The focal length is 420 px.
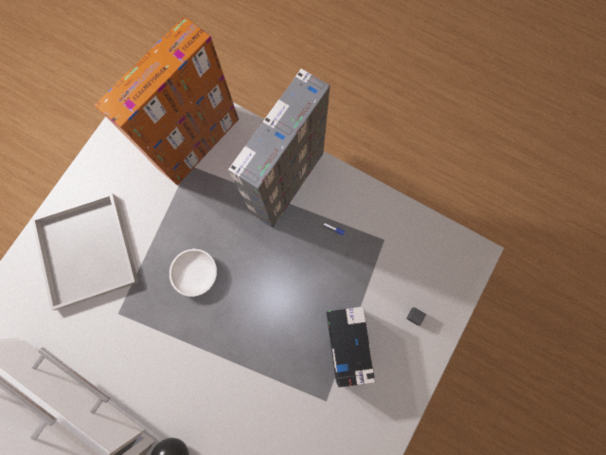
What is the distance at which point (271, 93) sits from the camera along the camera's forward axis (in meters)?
1.68

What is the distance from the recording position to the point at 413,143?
1.63 metres

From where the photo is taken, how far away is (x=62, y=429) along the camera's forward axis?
61.7cm

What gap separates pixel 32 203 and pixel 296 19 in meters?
1.26

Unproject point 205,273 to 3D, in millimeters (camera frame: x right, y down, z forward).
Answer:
(-193, 91, 844)

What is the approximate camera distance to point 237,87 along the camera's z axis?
5.516ft

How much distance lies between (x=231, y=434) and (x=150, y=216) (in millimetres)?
454

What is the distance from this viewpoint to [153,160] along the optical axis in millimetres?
748

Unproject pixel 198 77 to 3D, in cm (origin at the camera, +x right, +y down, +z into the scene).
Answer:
(-17.0, -24.5, 69.1)

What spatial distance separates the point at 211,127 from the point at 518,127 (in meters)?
1.30

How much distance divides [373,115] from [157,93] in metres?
1.16

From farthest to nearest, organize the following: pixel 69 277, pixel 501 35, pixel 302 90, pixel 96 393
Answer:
1. pixel 501 35
2. pixel 69 277
3. pixel 96 393
4. pixel 302 90

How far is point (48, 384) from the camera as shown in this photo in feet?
2.33

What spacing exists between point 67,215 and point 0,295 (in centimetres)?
20.0

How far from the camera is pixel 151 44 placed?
1.73m

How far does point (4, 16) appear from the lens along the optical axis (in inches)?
69.22

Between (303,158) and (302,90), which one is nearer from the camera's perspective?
(302,90)

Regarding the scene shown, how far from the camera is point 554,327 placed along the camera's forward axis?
147.8 cm

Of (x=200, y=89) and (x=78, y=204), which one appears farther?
(x=78, y=204)

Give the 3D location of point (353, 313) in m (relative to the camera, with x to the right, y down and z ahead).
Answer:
(0.090, 0.153, 0.757)

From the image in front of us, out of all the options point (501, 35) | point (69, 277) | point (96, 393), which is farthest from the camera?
point (501, 35)

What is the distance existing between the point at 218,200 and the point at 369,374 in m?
0.45
